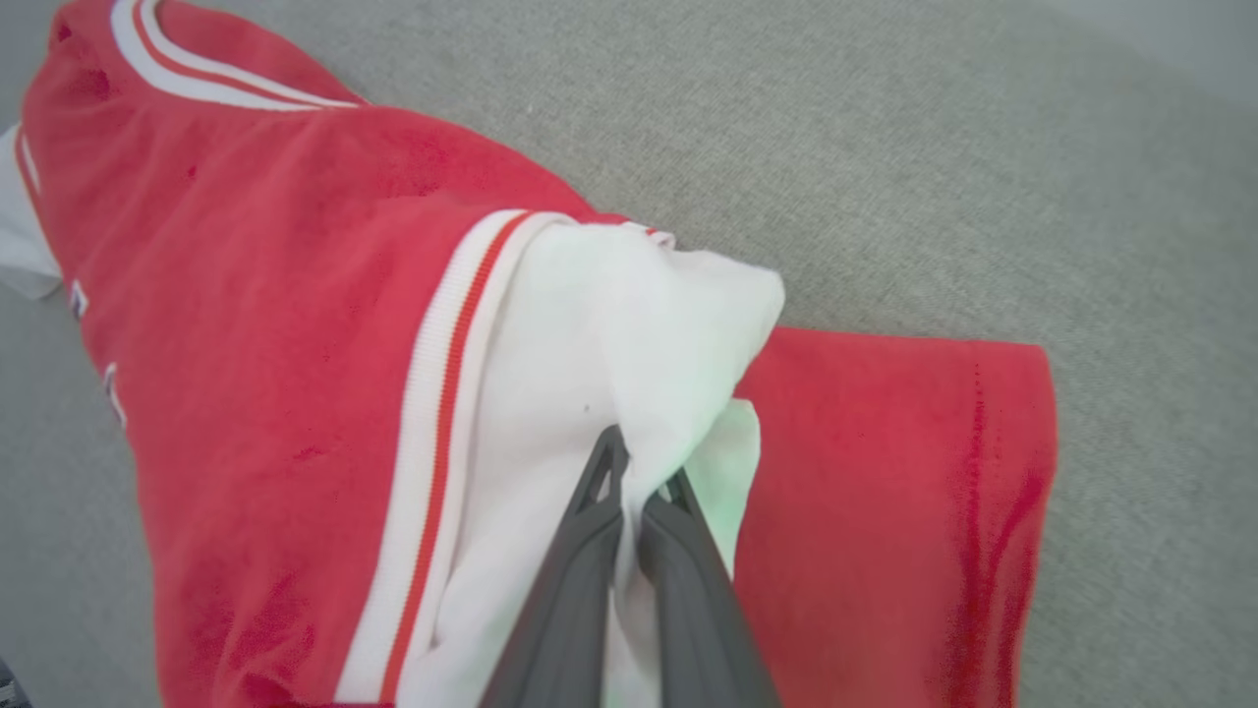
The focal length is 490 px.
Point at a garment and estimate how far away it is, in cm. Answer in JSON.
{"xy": [351, 283], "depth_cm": 11.1}
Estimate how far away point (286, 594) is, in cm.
10.7
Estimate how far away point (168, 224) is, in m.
0.13
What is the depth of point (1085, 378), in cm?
13.3
